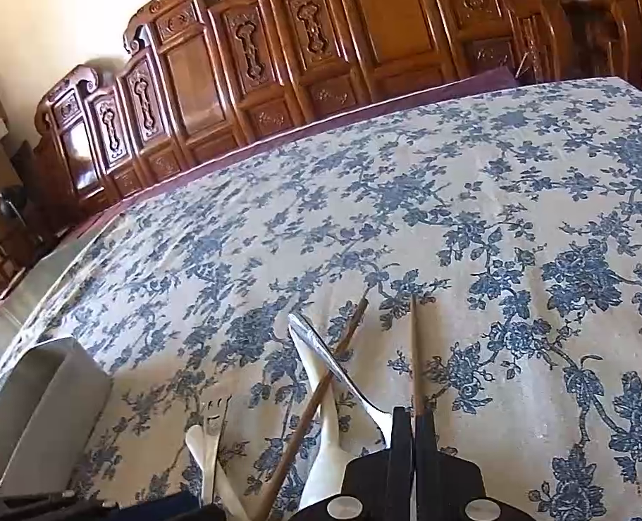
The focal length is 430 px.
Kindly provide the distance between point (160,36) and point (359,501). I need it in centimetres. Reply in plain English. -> It's about 169.2 cm.
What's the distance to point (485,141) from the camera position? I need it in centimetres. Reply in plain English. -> Estimated at 44.1 cm.
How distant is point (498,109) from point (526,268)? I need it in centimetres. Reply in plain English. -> 35.2 cm
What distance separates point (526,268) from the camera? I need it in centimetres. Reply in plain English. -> That's 25.1 cm.
